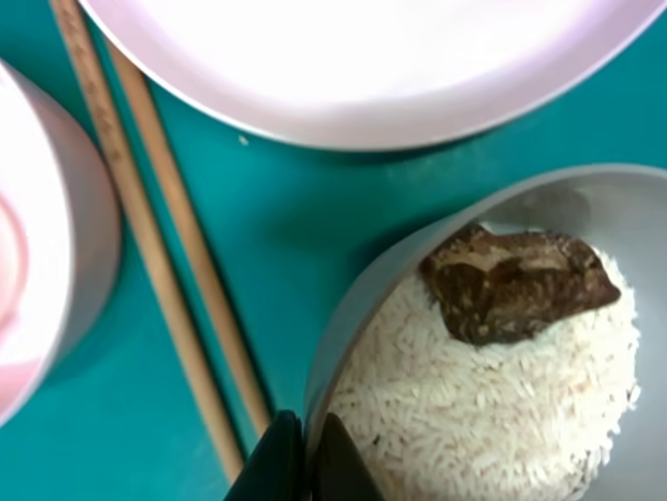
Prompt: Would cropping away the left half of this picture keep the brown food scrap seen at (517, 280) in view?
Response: yes

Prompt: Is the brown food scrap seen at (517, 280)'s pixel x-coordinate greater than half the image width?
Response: yes

